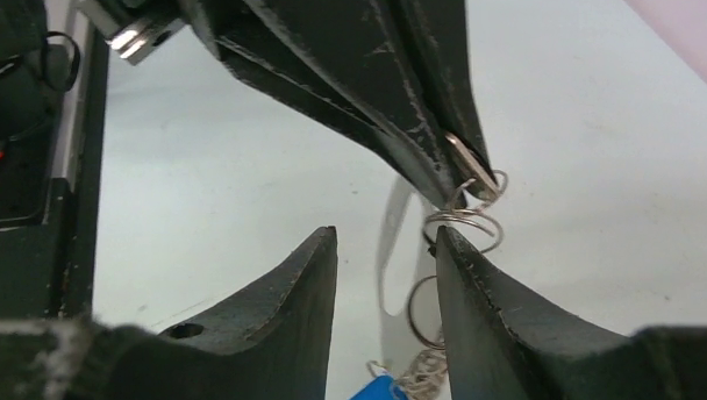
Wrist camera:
### From where this photo was taken, how far away is the point at [397, 142]? Round it.
0.12 meters

### Compute the depth of the point at [198, 12] in camera coordinates. Round it.
0.10 meters

### Report the depth value at the point at [561, 98]. Round it.
0.55 meters

### i need the depth for the point at [59, 261]
Round it.
0.36 meters

### Which has more distance from the camera: the point at [155, 70] or the point at [238, 13]?
The point at [155, 70]

### How far off is the point at [533, 283] from whoever took this picture? Round it.
0.39 meters

